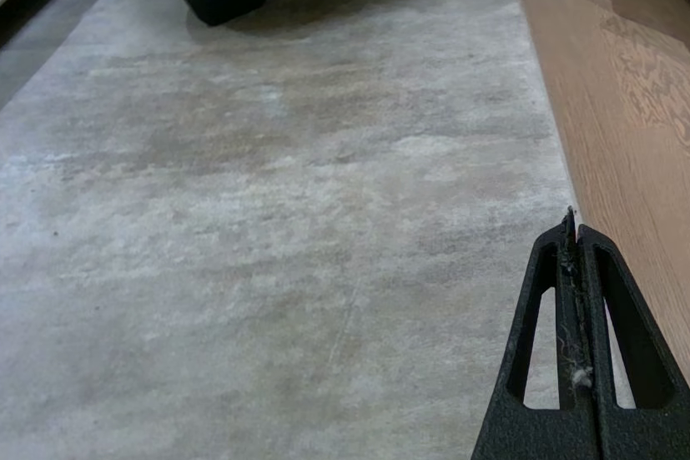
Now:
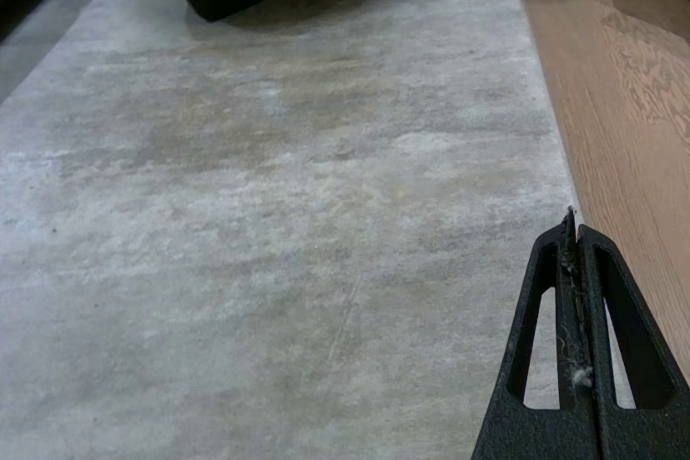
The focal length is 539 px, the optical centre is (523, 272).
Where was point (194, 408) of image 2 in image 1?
[195, 411]
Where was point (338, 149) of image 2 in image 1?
[338, 153]
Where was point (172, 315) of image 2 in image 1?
[173, 318]
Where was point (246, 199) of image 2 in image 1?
[247, 202]
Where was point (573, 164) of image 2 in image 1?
[573, 167]
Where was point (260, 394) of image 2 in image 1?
[261, 396]
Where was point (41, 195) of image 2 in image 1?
[42, 199]
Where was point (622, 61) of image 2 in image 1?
[622, 65]
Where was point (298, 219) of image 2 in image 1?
[298, 222]
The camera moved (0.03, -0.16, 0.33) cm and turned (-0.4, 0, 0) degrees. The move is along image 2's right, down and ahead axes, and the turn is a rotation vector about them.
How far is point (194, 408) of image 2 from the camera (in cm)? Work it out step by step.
Same point in image 1: (195, 411)
Lens distortion: small
Without the rotation = (195, 411) rotated by (0.4, 0, 0) degrees = (196, 407)
Disparity in x = 196 - 194 = 2 px, too small to triangulate
Depth by eye ≈ 82.1 cm
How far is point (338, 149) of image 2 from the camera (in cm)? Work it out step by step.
Same point in image 1: (338, 153)
Lens distortion: small
Without the rotation = (338, 153) rotated by (0.4, 0, 0) degrees = (338, 149)
Disparity in x = 338 - 338 = 0 px, too small to triangulate
Depth by eye ≈ 121.6 cm
